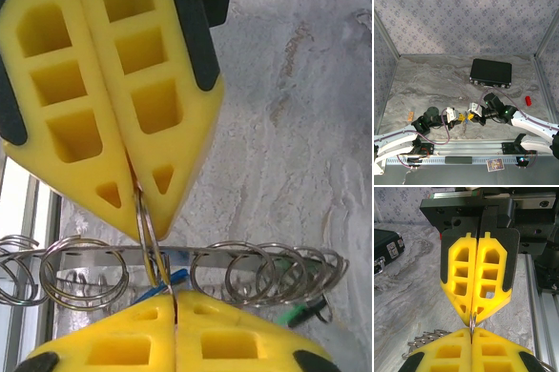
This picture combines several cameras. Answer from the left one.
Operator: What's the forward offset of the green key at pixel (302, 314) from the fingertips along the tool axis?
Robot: I'd say 3.6 inches.
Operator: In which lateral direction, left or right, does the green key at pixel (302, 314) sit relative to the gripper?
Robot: It's right for the green key at pixel (302, 314).
